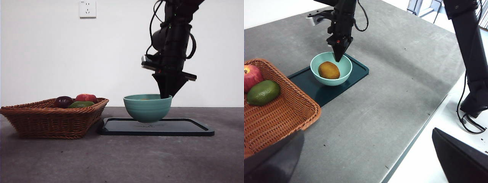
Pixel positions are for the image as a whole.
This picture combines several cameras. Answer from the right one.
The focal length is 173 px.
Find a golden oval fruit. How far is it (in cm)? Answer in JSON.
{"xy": [329, 69], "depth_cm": 53.8}
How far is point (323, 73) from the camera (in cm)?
53.7
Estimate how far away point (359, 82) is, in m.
0.59
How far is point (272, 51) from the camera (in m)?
0.64
